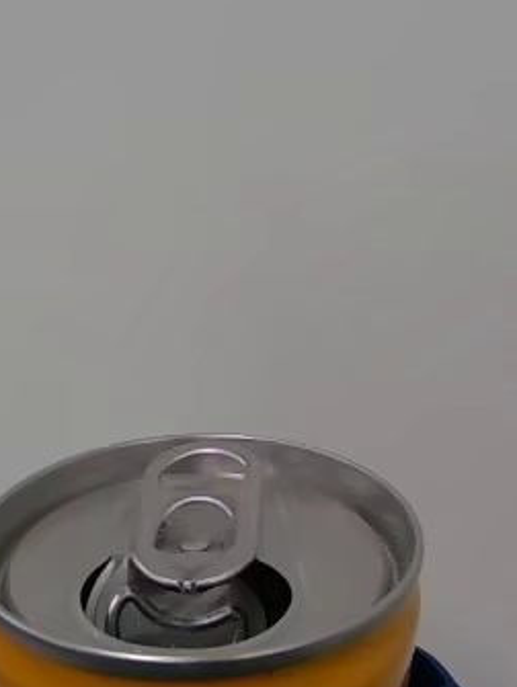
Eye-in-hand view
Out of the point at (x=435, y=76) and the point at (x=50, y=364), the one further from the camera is the point at (x=50, y=364).
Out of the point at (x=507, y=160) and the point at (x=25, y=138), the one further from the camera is the point at (x=25, y=138).
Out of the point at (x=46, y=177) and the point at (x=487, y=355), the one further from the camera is the point at (x=46, y=177).
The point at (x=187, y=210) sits 0.20m from the camera.
